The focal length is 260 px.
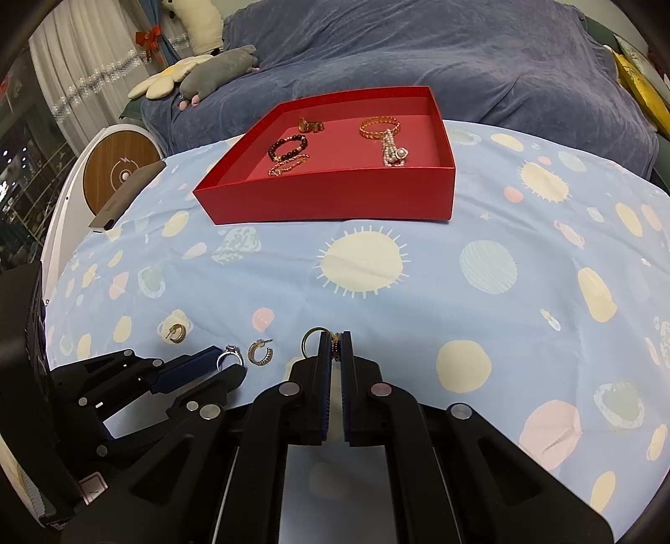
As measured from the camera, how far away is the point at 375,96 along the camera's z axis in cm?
31.0

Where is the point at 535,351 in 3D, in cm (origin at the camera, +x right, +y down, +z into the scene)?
(12.5, 5.0, 12.0)

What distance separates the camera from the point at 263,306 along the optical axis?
18.4 centimetres

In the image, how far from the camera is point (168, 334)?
0.613 ft

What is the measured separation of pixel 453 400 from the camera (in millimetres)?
120

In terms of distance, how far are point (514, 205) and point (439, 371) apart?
0.166 metres

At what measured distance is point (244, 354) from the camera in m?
0.164

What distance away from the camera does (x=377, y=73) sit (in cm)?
58.8

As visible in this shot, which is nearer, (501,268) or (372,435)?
(372,435)

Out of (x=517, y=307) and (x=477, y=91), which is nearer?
(x=517, y=307)

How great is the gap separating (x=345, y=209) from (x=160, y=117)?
1288mm

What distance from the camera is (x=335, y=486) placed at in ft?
0.341

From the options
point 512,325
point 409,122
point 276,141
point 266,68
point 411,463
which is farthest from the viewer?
point 266,68

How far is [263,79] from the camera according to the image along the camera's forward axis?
75.9cm

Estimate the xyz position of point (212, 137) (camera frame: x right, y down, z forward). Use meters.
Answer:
(-0.508, -0.561, 0.879)

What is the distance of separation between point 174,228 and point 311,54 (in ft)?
3.572

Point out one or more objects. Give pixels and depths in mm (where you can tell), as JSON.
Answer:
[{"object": "silver ring", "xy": [229, 356]}, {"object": "red tray", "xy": [335, 201], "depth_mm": 199}, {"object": "round wooden disc", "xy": [119, 173]}, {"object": "gold ring", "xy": [312, 340]}]

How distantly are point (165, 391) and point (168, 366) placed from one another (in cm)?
1.6
